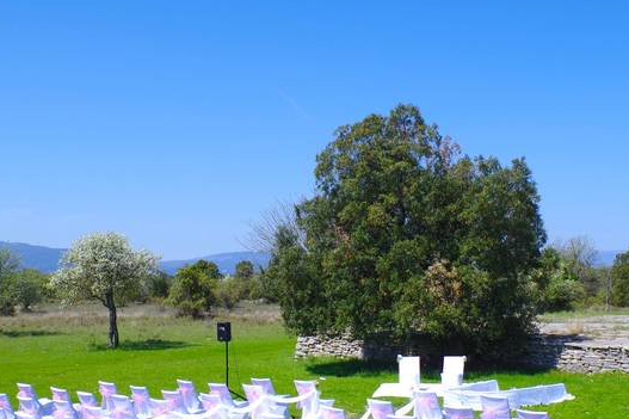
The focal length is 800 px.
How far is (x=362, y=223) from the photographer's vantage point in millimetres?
22564

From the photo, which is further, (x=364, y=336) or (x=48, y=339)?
(x=48, y=339)

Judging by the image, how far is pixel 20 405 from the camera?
1358 centimetres

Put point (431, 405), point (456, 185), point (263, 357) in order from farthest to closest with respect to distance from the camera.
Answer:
point (263, 357) → point (456, 185) → point (431, 405)

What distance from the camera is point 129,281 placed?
37.0 m

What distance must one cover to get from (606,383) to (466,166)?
7073mm

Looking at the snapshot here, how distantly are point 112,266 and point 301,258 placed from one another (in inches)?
602

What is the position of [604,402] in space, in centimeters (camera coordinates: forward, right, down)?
(1659, 597, 398)

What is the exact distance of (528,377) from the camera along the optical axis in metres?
20.7

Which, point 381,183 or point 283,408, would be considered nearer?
point 283,408

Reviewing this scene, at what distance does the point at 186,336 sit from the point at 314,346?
1307cm

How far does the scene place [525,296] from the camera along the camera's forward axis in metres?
22.3

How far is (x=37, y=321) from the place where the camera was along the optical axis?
49.3 m

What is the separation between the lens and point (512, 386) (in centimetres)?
1964

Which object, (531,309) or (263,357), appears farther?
(263,357)

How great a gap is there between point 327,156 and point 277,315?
94.1 feet

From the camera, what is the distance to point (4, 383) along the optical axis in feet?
73.0

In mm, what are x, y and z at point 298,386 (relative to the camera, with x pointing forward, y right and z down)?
(14054, -268, 3079)

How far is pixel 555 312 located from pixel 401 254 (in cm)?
2455

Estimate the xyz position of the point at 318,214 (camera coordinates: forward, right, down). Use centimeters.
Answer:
(2371, 11, 14)

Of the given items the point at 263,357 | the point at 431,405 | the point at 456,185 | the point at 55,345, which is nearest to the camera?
the point at 431,405

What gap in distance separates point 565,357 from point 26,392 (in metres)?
14.1

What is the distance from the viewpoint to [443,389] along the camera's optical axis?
14.9 metres
